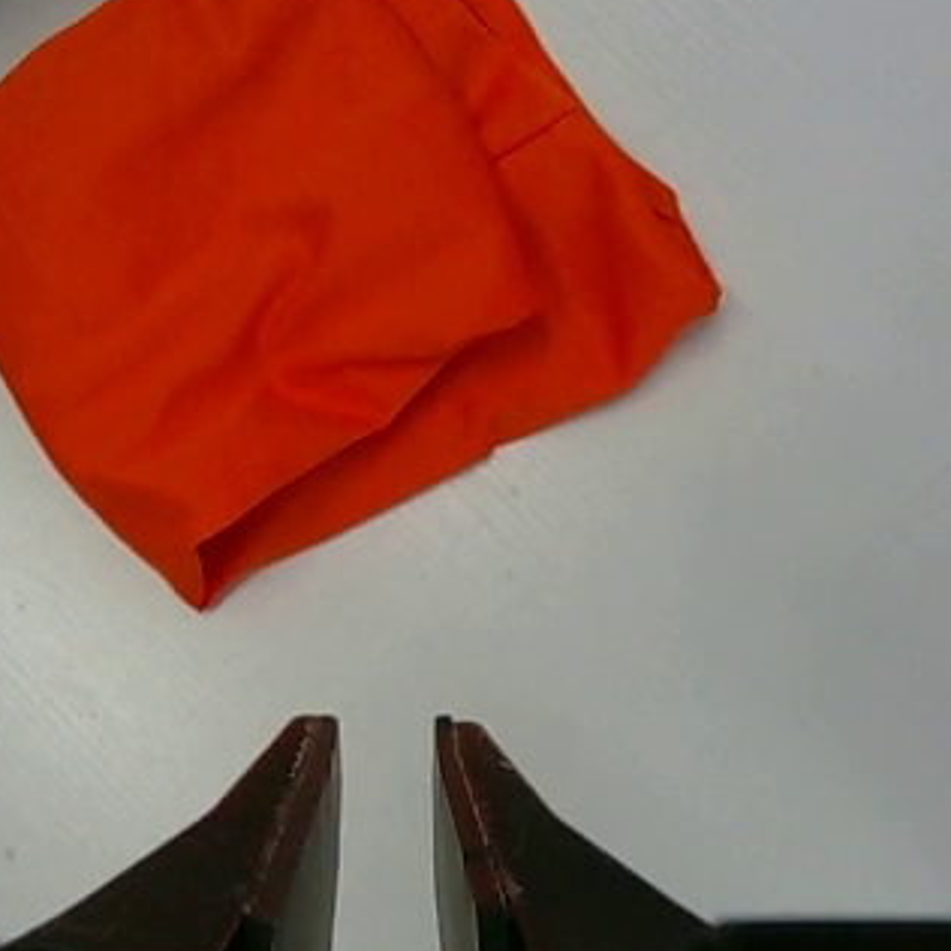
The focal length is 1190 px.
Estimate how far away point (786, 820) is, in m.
0.42
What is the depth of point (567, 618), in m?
0.43
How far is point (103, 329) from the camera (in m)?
0.41
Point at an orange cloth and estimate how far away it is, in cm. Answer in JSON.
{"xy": [287, 236], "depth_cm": 40.6}
